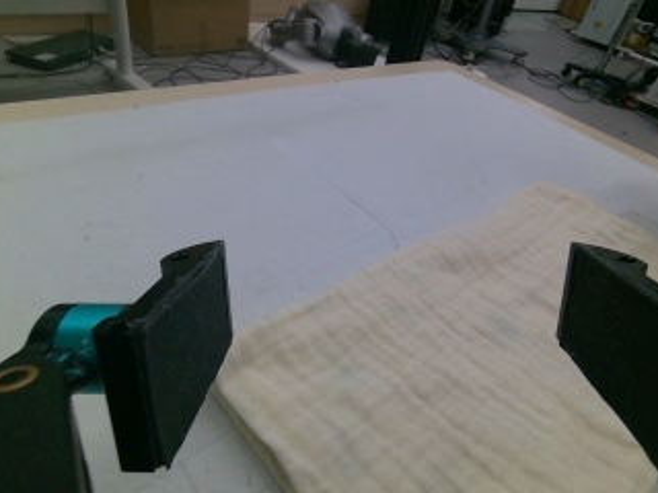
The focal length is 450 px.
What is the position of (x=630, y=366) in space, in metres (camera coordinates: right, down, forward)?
(0.052, 0.021, 0.073)

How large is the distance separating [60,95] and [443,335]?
193.0 centimetres

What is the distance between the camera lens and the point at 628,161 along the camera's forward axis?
0.43m

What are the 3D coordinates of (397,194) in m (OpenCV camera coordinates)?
(0.048, -0.036, 0.308)

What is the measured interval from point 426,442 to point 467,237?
145mm

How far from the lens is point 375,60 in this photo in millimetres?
2304

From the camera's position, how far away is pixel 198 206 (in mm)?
261

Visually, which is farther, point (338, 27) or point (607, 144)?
point (338, 27)

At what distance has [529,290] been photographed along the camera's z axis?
9.81 inches

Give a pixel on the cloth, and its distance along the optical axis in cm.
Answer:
(451,348), 20.8 cm

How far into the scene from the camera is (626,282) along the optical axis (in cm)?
7.5

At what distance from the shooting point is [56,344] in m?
0.08

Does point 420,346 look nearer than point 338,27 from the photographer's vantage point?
Yes

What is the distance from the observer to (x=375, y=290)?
0.23 metres

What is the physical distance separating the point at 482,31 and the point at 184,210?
3633mm

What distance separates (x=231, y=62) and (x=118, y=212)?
224.5 cm

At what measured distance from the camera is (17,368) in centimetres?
6.6

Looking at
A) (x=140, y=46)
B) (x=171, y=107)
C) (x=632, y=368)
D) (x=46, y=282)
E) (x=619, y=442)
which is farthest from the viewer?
(x=140, y=46)
